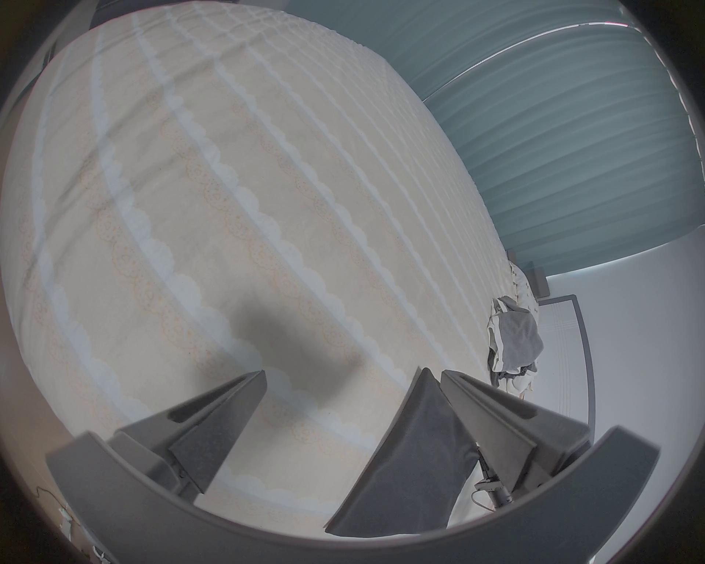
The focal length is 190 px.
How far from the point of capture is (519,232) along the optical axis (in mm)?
1196

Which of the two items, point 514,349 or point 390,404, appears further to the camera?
point 514,349

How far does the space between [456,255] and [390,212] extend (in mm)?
223

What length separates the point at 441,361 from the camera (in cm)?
25.9

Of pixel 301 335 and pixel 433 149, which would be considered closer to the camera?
pixel 301 335

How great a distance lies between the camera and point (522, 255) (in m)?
1.286

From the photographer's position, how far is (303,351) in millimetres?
138

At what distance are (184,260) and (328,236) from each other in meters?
0.119

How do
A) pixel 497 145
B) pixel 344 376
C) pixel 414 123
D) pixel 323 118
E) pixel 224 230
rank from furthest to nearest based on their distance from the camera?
pixel 497 145, pixel 414 123, pixel 323 118, pixel 344 376, pixel 224 230

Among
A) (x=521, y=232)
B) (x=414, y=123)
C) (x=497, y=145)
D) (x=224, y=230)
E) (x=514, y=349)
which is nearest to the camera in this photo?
(x=224, y=230)

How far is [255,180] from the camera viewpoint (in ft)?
0.458

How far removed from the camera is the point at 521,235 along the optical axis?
1.193 meters

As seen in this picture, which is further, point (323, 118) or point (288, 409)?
point (323, 118)

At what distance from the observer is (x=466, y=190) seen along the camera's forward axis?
67.1cm

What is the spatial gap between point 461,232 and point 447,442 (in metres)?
0.457

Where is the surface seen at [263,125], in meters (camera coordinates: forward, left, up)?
(0.151, 0.092, 0.163)

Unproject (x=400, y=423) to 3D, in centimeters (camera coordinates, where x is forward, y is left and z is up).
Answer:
(16.7, -5.0, -14.8)

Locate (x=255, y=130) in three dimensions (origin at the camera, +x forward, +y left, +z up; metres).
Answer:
(0.145, 0.096, 0.151)

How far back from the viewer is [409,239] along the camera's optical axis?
26.7cm

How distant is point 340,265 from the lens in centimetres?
17.8

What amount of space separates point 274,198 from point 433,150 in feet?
1.947

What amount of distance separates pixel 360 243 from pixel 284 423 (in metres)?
0.176

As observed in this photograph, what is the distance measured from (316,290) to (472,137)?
5.078 feet
